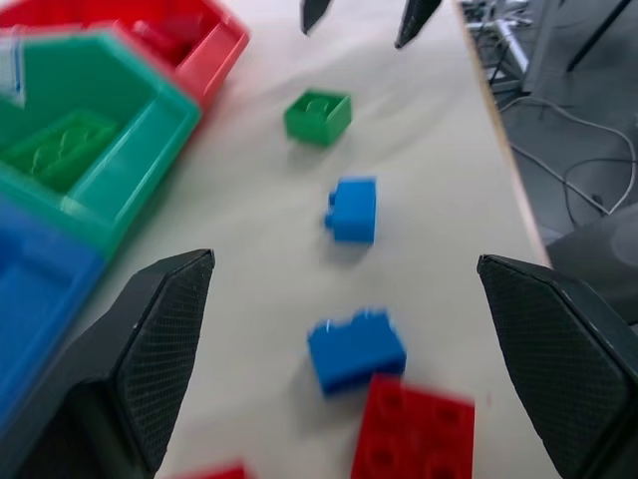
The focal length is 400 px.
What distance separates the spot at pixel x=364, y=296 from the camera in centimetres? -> Approx. 16.9 centimetres
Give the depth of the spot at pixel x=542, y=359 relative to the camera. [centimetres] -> Approx. 7.5 centimetres
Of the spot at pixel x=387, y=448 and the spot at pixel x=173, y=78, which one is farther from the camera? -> The spot at pixel x=173, y=78
